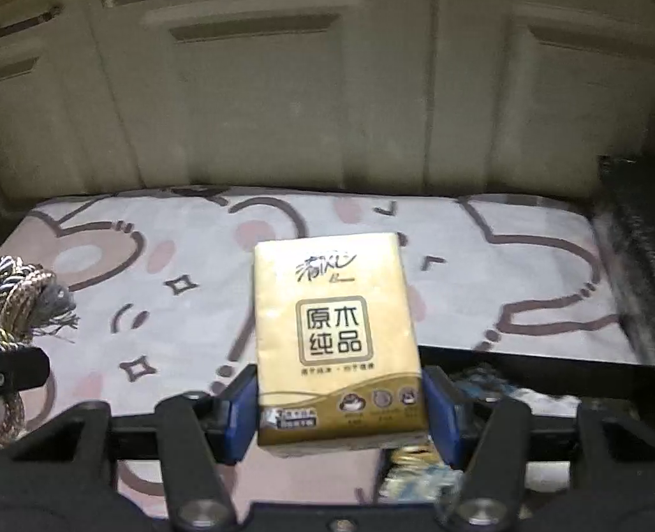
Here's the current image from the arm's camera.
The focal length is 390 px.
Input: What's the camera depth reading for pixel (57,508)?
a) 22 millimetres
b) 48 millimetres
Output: b
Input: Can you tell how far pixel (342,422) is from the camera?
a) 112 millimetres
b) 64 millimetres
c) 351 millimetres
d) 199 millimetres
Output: a
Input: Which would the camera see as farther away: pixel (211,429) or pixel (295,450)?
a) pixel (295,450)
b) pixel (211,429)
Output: a
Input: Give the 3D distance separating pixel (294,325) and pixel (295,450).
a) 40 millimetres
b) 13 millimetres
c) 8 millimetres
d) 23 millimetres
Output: a
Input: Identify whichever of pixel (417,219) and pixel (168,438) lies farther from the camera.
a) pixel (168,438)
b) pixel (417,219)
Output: b
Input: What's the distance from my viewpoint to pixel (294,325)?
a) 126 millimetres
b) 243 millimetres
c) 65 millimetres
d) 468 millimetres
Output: a
